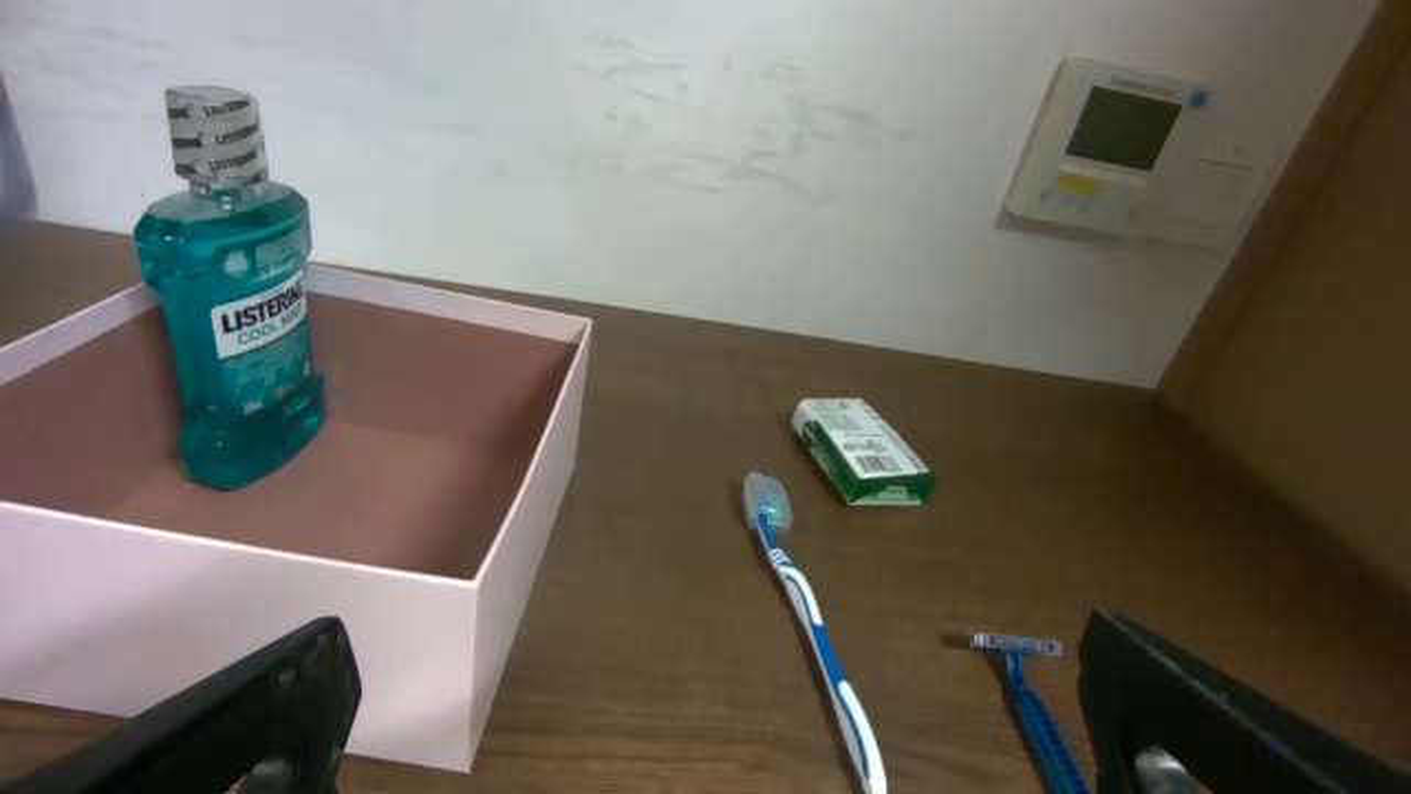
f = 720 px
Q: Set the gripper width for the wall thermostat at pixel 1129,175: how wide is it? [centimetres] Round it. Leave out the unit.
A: 13
